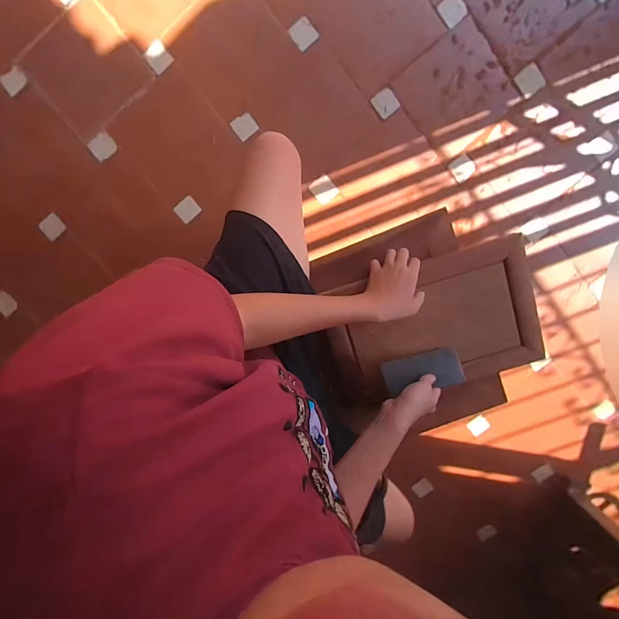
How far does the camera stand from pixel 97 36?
3.243ft

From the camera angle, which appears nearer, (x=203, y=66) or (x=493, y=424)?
(x=203, y=66)

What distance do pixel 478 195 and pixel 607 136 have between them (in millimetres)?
472

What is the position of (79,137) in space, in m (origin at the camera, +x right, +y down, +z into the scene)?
(-0.690, -0.515, 1.022)

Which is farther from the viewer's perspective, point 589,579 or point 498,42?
point 589,579

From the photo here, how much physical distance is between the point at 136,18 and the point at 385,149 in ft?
2.694

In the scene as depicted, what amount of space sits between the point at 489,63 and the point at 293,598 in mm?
1347

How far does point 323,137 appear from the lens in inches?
43.32

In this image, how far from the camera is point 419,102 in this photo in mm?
1032

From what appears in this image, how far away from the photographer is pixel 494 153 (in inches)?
41.74

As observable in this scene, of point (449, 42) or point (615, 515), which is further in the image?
point (615, 515)

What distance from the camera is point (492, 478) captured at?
126.4 centimetres

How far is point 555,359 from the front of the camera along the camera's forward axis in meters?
1.237

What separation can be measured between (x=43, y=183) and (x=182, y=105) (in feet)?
1.580

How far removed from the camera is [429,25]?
3.270 feet

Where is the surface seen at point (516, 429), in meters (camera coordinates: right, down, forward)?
(0.912, 0.531, 1.501)

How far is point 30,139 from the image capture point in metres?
1.013

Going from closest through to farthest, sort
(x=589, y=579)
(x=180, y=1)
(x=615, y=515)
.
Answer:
(x=180, y=1), (x=589, y=579), (x=615, y=515)

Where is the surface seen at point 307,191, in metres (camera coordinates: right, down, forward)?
(-0.006, -0.371, 1.070)

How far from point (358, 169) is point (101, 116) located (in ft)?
2.602

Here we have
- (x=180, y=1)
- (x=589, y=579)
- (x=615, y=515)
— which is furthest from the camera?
(x=615, y=515)

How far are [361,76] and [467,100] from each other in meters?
0.332

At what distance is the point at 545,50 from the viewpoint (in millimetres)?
1002
